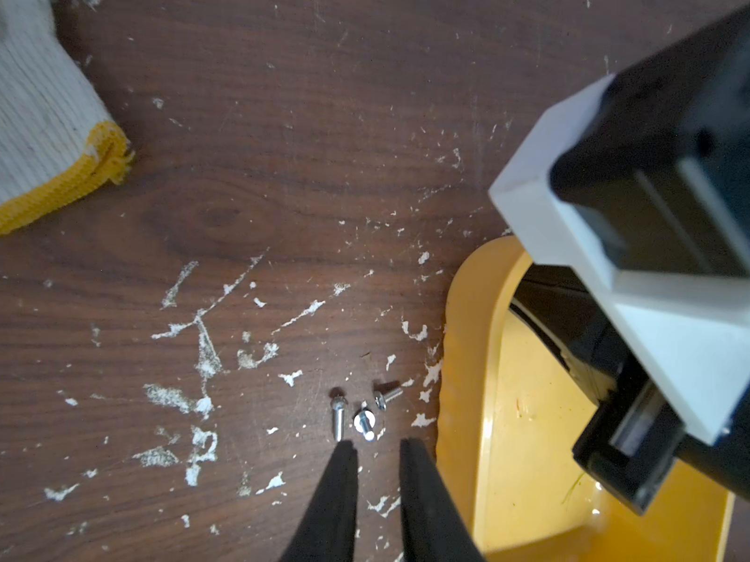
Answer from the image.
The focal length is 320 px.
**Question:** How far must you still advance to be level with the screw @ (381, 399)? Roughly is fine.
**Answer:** 7 centimeters

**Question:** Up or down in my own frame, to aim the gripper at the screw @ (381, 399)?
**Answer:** down

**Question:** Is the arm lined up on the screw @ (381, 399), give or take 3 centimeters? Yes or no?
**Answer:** no

